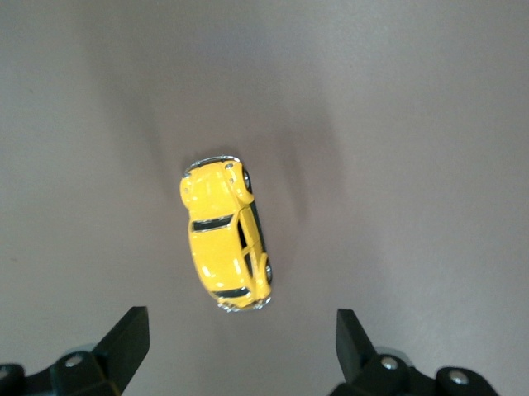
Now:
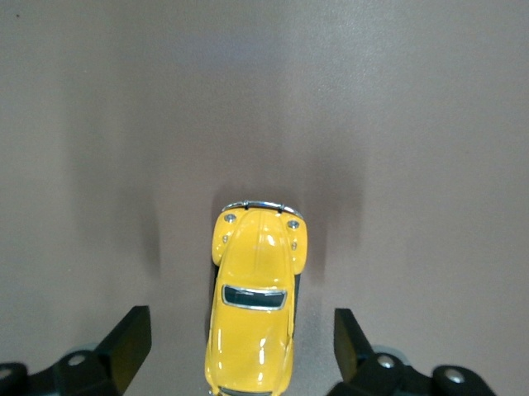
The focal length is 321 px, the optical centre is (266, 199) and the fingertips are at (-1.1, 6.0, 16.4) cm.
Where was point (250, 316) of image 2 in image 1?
[212, 235]
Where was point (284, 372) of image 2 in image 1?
[252, 272]
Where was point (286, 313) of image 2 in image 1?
[237, 228]
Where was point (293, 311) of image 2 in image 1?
[248, 228]
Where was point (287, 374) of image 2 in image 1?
[256, 273]
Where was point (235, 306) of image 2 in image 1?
[201, 232]
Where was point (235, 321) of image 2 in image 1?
[204, 242]
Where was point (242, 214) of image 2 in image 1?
[195, 171]
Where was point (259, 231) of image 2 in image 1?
[207, 178]
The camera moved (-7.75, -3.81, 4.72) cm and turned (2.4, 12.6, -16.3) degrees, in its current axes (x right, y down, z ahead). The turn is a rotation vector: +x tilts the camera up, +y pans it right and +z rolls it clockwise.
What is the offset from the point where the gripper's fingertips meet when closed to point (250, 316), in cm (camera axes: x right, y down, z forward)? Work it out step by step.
Match in image 1: (212, 235)
Lens distortion: small
With the camera's turn undone = (212, 235) rotated by (-2.4, -12.6, 16.3) degrees = (125, 223)
Disparity in x = 125 - 250 = -125 px
Pixels from centre = 125 - 266 = -141 px
Depth = (focal length * move right - pixels from centre * move ahead) / disparity = (321 * (-7.75) - (-141) * 4.72) / (-125) = (-2487.75 - (-665.52)) / (-125) = -1822.23 / (-125) = 14.6 cm
Right of the camera = (x - centre x) * depth / focal length = (250 - 266) * 14.6 / 321 = -0.7 cm
Down from the camera = (y - centre y) * depth / focal length = (316 - 199) * 14.6 / 321 = 5.3 cm
Offset = (right, down, depth) - fingertips = (-0.7, 5.3, 14.6) - (-1.1, 6.0, 16.4) = (0.4, -0.7, -1.8) cm
Between the fingers? yes
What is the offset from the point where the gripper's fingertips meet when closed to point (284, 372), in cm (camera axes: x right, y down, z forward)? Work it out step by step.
Match in image 1: (252, 272)
Lens distortion: small
With the camera's turn undone = (252, 272) rotated by (-2.4, -12.6, 16.3) degrees = (156, 272)
Disparity in x = 156 - 284 = -128 px
Pixels from centre = 156 - 266 = -110 px
Depth = (focal length * move right - pixels from centre * move ahead) / disparity = (321 * (-7.75) - (-110) * 4.72) / (-128) = (-2487.75 - (-519.2)) / (-128) = -1968.55 / (-128) = 15.4 cm
Right of the camera = (x - centre x) * depth / focal length = (284 - 266) * 15.4 / 321 = 0.9 cm
Down from the camera = (y - centre y) * depth / focal length = (372 - 199) * 15.4 / 321 = 8.3 cm
Offset = (right, down, depth) - fingertips = (0.9, 8.3, 15.4) - (-1.1, 6.0, 16.4) = (2.0, 2.3, -1.0) cm
Between the fingers? no
